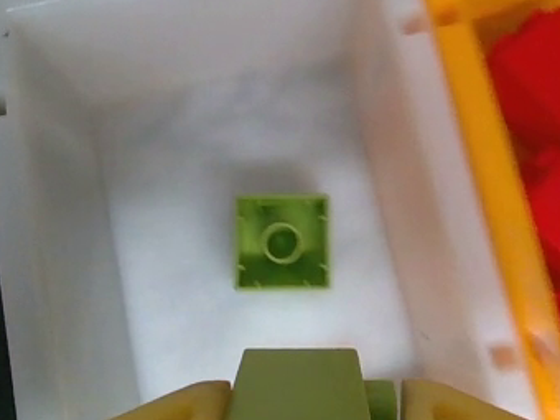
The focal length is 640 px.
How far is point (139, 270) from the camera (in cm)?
23.2
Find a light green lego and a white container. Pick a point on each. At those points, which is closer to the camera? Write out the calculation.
Light green lego: pixel (282, 229), depth ≈ 21.3 cm
White container: pixel (157, 88), depth ≈ 23.8 cm
Comparison: 21.3 < 23.8
Answer: light green lego
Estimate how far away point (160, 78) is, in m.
0.229
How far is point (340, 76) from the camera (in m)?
0.245
